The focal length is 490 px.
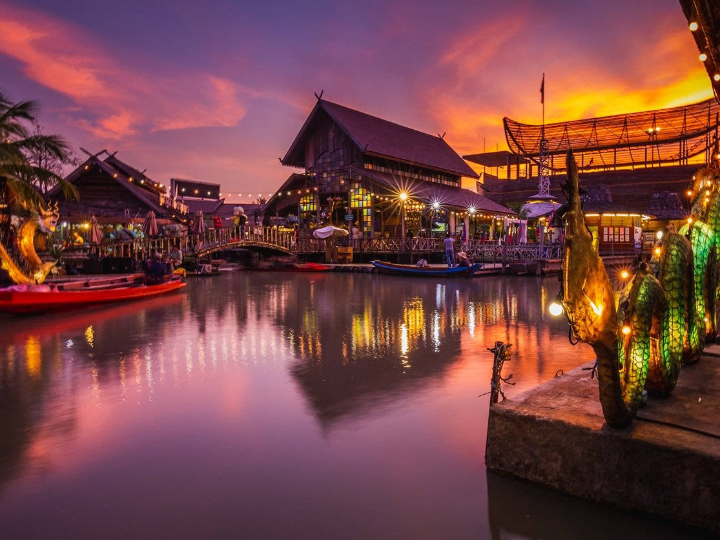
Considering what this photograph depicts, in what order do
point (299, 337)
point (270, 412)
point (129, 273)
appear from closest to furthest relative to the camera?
point (270, 412) → point (299, 337) → point (129, 273)

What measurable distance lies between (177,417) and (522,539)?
3432mm

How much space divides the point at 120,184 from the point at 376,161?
15.9 meters

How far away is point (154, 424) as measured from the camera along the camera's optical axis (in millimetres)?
4765

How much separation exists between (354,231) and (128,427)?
26107 mm

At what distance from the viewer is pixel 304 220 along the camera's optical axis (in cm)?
3406

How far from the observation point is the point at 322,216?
105ft

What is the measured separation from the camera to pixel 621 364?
3.20 m

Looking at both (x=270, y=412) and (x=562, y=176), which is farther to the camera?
(x=562, y=176)

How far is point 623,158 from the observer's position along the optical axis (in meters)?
39.9

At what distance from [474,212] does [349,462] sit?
29.2 m

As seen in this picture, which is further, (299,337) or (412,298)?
(412,298)

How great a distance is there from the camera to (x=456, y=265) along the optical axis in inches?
918

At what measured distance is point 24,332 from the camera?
31.6 ft

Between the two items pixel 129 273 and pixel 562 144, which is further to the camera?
pixel 562 144

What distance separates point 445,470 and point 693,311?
249cm

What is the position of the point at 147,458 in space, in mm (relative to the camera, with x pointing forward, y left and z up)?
(4041, 1740, -1541)

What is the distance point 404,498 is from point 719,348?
3794mm

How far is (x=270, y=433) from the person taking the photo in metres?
4.51

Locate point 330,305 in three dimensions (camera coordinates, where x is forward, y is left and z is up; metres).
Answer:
(13.15, 0.77, -0.95)

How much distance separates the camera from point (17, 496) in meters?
3.48

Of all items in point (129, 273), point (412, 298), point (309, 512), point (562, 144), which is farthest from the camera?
point (562, 144)

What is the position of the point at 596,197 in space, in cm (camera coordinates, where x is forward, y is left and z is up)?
(3273, -1580, 486)
